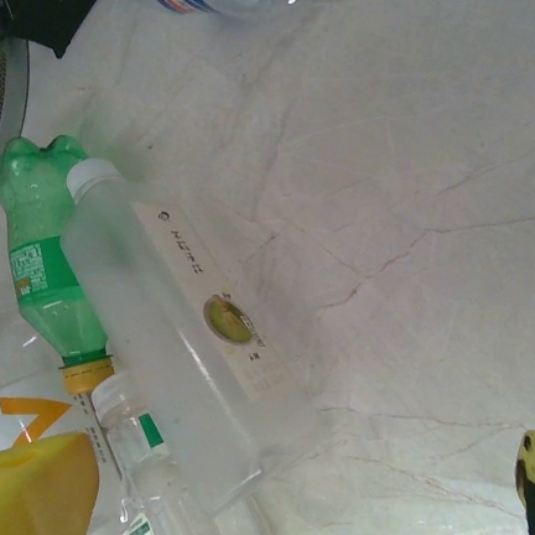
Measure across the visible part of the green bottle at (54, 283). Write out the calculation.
Physical size ≈ 15.2 cm
Edge pixels: (37, 147), (68, 392)
Apparent size = sqrt((68 - 37)^2 + (392 - 147)^2) = 247 px
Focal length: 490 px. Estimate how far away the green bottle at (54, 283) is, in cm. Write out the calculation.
Depth = focal length * physical size / apparent size = 490 * 15.2 / 247 = 30.2 cm
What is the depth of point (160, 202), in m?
0.266
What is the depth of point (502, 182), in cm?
19.0
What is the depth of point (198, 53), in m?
0.276
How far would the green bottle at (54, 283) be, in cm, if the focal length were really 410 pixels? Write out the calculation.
Depth = focal length * physical size / apparent size = 410 * 15.2 / 247 = 25.2 cm
